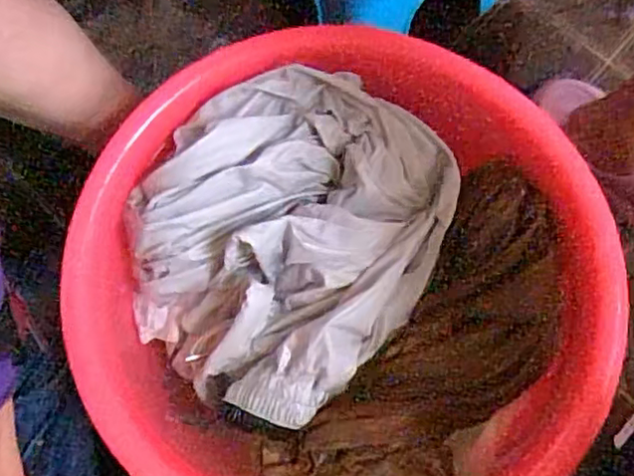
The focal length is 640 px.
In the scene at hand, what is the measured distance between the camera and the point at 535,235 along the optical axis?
44.0cm

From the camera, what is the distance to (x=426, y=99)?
0.472 m

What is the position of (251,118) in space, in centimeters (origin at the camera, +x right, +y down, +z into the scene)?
(-4.7, -8.5, 45.0)

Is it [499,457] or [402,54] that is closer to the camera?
[499,457]

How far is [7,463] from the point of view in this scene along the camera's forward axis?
344 millimetres

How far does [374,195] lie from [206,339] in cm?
15.7

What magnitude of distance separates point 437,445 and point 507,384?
60mm

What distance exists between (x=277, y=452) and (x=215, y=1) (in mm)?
433

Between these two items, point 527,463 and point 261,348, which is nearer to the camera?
point 527,463

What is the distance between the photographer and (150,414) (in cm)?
42.5

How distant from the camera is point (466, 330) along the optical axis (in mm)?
435

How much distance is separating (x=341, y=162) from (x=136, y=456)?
24.1 cm

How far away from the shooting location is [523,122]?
45.1 centimetres

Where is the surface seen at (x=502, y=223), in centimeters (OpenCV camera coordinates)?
(12.7, -1.0, 44.6)

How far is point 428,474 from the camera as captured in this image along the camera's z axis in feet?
1.346

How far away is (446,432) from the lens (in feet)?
1.363

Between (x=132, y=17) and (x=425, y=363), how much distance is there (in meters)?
0.405

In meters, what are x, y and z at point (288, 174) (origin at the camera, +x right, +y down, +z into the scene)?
(-0.020, -0.044, 0.440)

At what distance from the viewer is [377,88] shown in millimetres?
477

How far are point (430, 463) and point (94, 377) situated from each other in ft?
0.742

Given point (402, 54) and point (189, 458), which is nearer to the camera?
point (189, 458)
